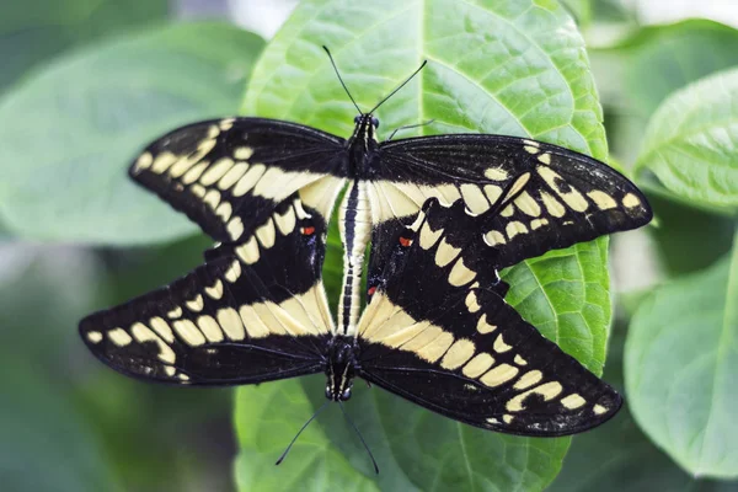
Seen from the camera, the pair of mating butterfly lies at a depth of 0.244 meters.
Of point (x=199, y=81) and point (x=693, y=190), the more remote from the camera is point (x=199, y=81).
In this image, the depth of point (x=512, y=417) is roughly 0.223 meters.
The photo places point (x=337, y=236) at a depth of 0.253 meters.
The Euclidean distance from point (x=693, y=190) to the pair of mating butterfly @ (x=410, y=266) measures 0.060 meters.
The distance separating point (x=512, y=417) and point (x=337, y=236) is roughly 0.058 meters.
